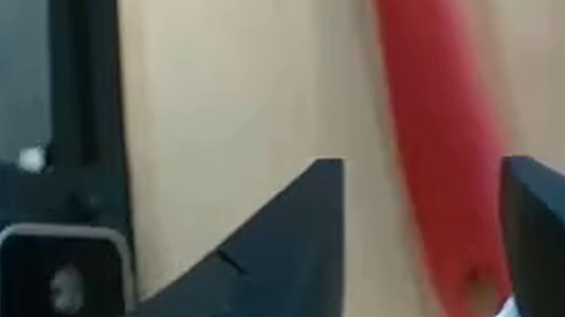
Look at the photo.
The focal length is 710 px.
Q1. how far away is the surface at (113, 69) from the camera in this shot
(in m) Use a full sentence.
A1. From the lens, the surface at (113, 69) is about 0.193 meters away.

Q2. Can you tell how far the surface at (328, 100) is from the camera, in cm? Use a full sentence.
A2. The camera sees the surface at (328, 100) at a depth of 17.7 centimeters.

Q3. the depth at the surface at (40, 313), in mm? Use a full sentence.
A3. The estimated depth of the surface at (40, 313) from the camera is 145 millimeters.

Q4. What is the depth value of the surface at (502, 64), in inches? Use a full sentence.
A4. Measured from the camera, the surface at (502, 64) is 6.6 inches away.

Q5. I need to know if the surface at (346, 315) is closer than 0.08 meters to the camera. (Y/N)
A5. N.

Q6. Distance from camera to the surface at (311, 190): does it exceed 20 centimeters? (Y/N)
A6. N.

